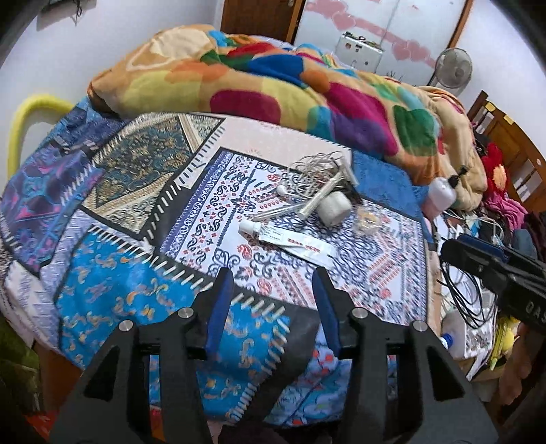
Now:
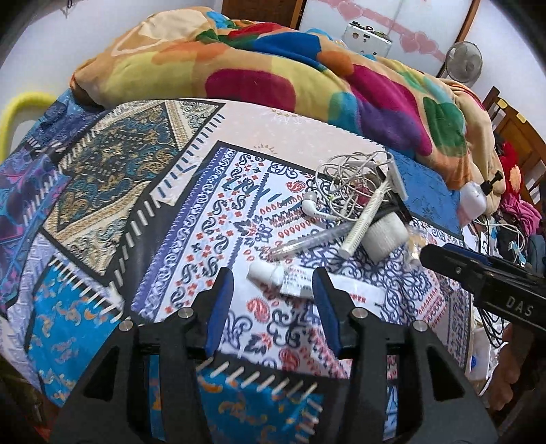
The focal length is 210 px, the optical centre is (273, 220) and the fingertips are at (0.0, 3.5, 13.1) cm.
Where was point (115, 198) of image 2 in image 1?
[146, 184]
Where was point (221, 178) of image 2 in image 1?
[223, 172]
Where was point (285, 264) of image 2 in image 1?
[263, 224]
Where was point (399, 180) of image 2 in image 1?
[349, 170]
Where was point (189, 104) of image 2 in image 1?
[197, 118]
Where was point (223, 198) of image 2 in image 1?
[224, 184]
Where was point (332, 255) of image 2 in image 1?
[296, 221]
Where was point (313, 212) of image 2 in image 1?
[284, 193]
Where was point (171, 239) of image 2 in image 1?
[189, 209]
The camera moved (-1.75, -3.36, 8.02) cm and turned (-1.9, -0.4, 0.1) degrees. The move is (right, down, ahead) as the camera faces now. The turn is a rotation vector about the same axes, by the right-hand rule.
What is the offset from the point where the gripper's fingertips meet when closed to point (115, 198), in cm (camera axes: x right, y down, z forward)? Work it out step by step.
Same point in image 1: (146, 184)
Lens distortion: too large to triangulate
Estimated depth ~ 14.9 cm
Right of the camera ~ -14.2 cm
Down from the camera ~ -2.0 cm
From the fingertips = (right, down, depth) - fingertips = (-14.2, -2.0, 14.9) - (0.0, 3.5, 13.1) = (-14.2, -5.5, 1.8) cm
Between the fingers? no
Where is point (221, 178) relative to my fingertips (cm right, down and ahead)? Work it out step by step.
Same point in image 1: (223, 172)
Lens distortion: too large to triangulate
Estimated depth ~ 17.5 cm
Right of the camera = (x - centre x) * depth / focal length = (221 - 273) * 17.5 / 210 = -4.3 cm
Down from the camera = (y - centre y) * depth / focal length = (178 - 220) * 17.5 / 210 = -3.5 cm
From the fingertips = (right, down, depth) - fingertips = (-4.3, -3.5, 17.5) - (0.0, 3.5, 13.1) = (-4.3, -7.0, 4.4) cm
Between the fingers? no
